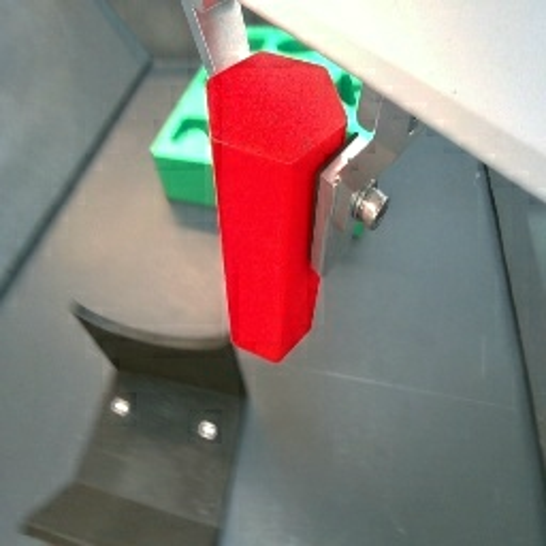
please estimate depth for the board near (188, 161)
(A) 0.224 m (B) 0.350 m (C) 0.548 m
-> (B) 0.350 m
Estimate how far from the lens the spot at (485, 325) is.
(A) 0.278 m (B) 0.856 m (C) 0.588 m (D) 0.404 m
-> (A) 0.278 m
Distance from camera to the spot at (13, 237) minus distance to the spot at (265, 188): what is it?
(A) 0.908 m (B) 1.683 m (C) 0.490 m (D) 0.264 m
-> (D) 0.264 m
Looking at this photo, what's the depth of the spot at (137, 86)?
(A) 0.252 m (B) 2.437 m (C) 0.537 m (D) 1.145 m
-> (C) 0.537 m
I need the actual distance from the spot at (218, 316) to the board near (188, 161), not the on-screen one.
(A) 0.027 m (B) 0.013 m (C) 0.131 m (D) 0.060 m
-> (C) 0.131 m
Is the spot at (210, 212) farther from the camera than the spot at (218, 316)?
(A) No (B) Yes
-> (B) Yes
